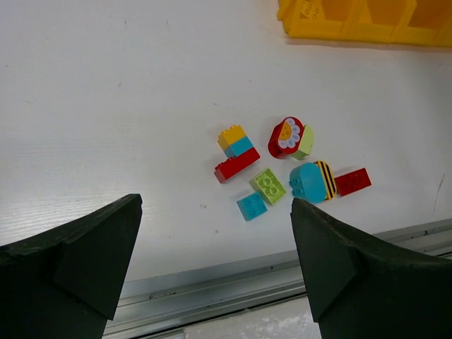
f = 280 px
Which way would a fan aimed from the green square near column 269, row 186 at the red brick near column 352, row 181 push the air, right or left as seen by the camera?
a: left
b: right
b
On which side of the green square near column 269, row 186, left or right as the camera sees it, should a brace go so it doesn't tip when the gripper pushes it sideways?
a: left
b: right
b
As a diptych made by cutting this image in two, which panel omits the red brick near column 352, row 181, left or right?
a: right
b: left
b
